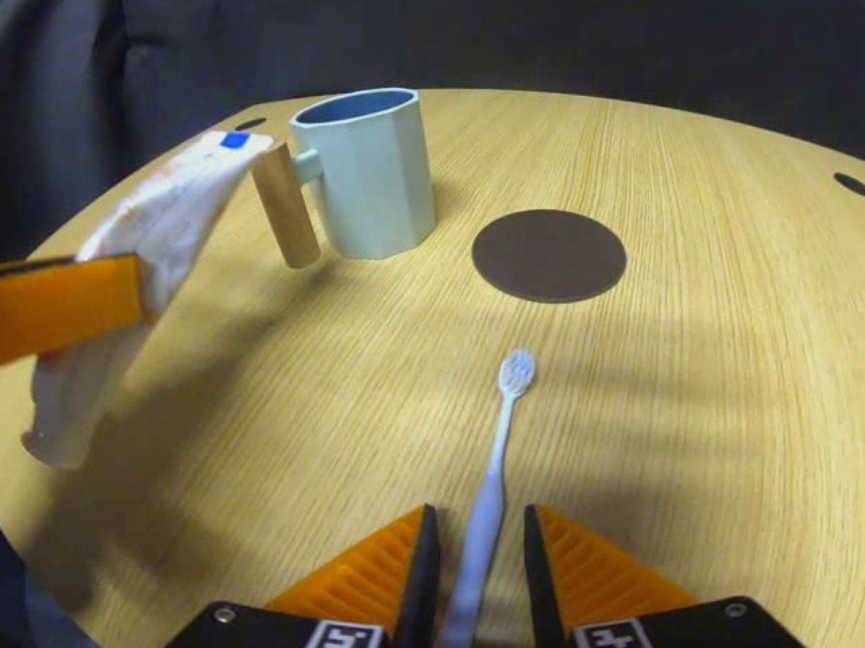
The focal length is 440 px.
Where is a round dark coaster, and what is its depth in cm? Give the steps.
Pixel: (548, 254)
Endpoints: (471, 257), (626, 257)
Size in the image = 626 − 471 = 155 px
True size ≈ 8.8 cm
Distance from the camera = focal length × true size ÷ size in the image = 440 × 8.8 ÷ 155 = 25.0 cm
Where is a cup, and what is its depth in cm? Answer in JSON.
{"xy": [363, 174], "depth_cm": 20.3}
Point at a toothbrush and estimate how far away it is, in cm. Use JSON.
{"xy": [491, 465], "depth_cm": 15.1}
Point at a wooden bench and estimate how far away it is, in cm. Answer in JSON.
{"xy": [756, 370], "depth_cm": 17.2}
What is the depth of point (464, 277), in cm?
23.1
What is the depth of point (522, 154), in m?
0.34
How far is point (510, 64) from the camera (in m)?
0.48
